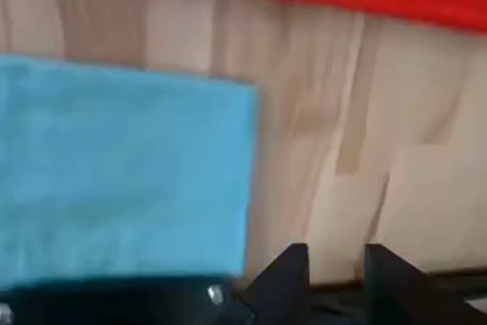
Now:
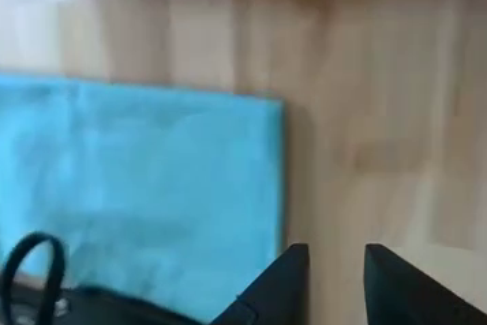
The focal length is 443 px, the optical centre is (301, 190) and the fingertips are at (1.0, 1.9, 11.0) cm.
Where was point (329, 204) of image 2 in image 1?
[275, 158]
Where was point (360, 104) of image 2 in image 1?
[304, 85]
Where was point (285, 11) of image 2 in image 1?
[258, 17]
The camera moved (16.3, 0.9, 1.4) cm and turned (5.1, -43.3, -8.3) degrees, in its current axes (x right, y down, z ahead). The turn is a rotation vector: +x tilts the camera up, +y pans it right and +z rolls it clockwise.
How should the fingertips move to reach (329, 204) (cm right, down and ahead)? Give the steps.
In image 1: (275, 158)
Lens distortion: small
With the camera's turn undone = (275, 158) rotated by (-5.1, 43.3, 8.3) degrees = (674, 222)
Parallax in x = 674 - 329 = 345 px
Pixels from centre = 674 - 301 = 373 px
Depth = (focal length * move right - pixels from centre * move ahead) / parallax = (443 * 16.3 - 373 * 1.4) / 345 = (7220.9 - 522.2) / 345 = 6698.7 / 345 = 19.4 cm
Right of the camera = (x - centre x) * depth / focal length = (329 - 301) * 19.4 / 443 = 1.2 cm
Down from the camera = (y - centre y) * depth / focal length = (204 - 190) * 19.4 / 443 = 0.6 cm
Offset = (right, down, depth) - fingertips = (1.2, 0.6, 19.4) - (1.0, 1.9, 11.0) = (0.2, -1.3, 8.4) cm
Would the fingertips close on that exact spot? no
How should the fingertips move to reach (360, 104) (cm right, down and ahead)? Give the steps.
In image 1: (304, 85)
Lens distortion: small
With the camera's turn undone = (304, 85) rotated by (-5.1, 43.3, 8.3) degrees = (740, 129)
Parallax in x = 740 - 360 = 380 px
Pixels from centre = 740 - 301 = 439 px
Depth = (focal length * move right - pixels from centre * move ahead) / parallax = (443 * 16.3 - 439 * 1.4) / 380 = (7220.9 - 614.6) / 380 = 6606.3 / 380 = 17.4 cm
Right of the camera = (x - centre x) * depth / focal length = (360 - 301) * 17.4 / 443 = 2.3 cm
Down from the camera = (y - centre y) * depth / focal length = (104 - 190) * 17.4 / 443 = -3.4 cm
Offset = (right, down, depth) - fingertips = (2.3, -3.4, 17.4) - (1.0, 1.9, 11.0) = (1.3, -5.3, 6.4) cm
Would the fingertips close on that exact spot? no
